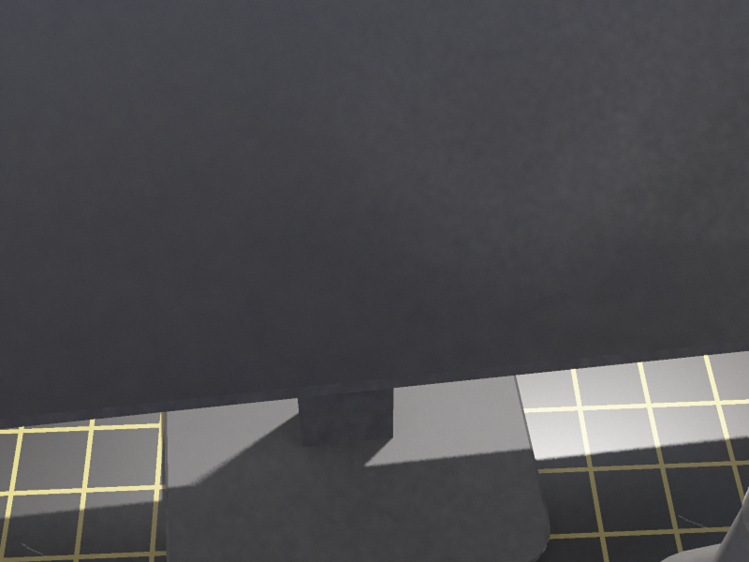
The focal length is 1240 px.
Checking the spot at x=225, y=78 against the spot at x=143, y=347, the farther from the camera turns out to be the spot at x=143, y=347.
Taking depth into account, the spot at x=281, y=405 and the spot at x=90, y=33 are 34 centimetres apart.
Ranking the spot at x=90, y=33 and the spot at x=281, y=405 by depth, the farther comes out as the spot at x=281, y=405.
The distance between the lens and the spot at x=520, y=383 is 78 centimetres.
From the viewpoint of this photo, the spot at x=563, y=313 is 65 centimetres away.
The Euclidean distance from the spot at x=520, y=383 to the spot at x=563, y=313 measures 14 centimetres.
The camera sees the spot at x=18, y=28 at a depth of 47 centimetres.
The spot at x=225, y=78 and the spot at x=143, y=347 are 18 centimetres apart.
